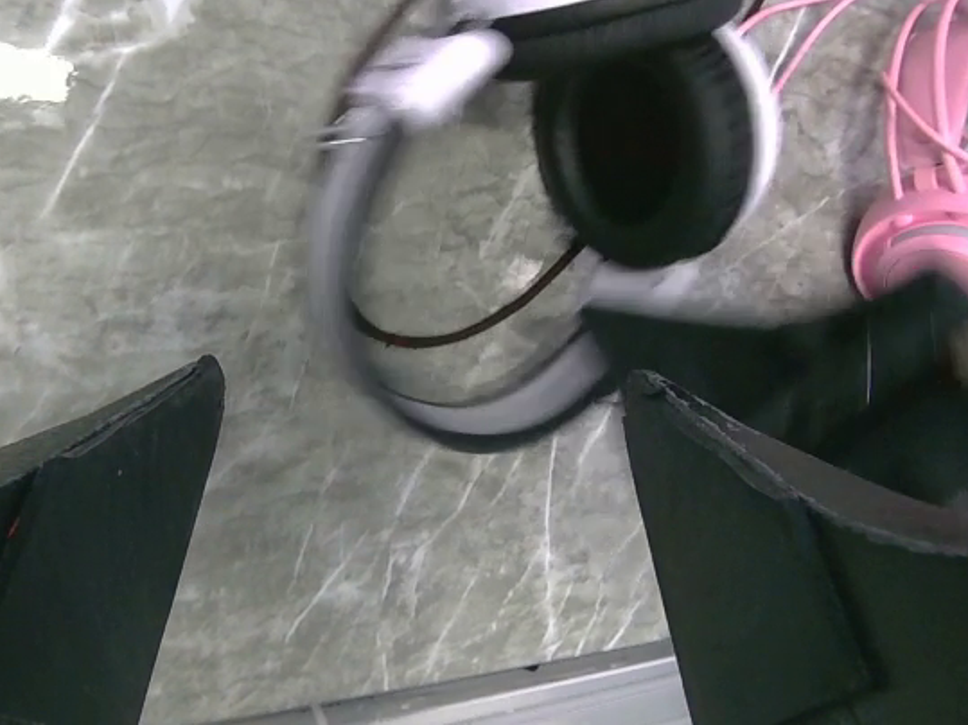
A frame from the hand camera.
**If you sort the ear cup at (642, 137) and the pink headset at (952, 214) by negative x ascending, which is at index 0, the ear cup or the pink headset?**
The pink headset

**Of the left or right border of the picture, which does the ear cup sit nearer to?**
Right

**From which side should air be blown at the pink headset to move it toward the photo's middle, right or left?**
Right

